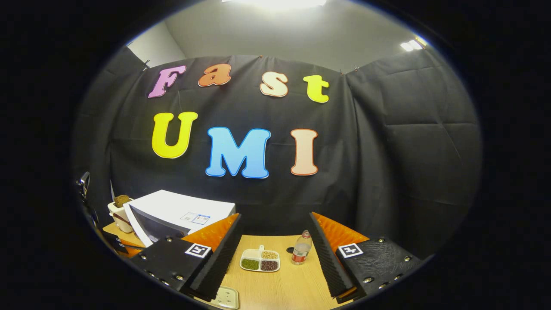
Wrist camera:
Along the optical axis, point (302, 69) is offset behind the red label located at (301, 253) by 444 mm.
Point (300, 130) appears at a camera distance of 756 mm.
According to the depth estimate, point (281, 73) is 761 mm from the camera.
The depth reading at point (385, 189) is 507 mm.
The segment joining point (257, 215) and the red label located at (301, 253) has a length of 389 mm.
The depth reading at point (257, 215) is 692 mm.
